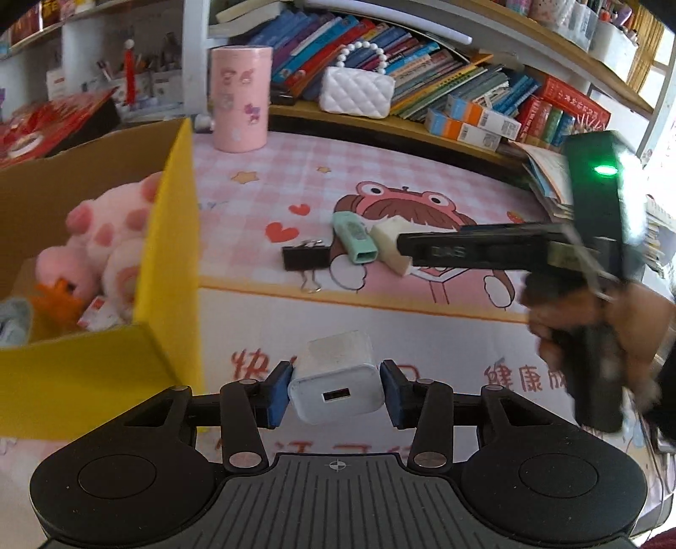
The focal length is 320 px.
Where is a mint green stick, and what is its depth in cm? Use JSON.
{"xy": [354, 237], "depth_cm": 30.0}
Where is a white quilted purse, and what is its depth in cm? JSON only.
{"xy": [357, 90], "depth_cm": 47.0}
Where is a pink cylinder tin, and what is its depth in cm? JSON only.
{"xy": [240, 97], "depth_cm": 36.8}
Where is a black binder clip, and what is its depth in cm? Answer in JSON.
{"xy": [305, 258], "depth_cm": 28.3}
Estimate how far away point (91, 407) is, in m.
0.113
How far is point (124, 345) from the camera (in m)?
0.092
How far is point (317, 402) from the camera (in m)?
0.125
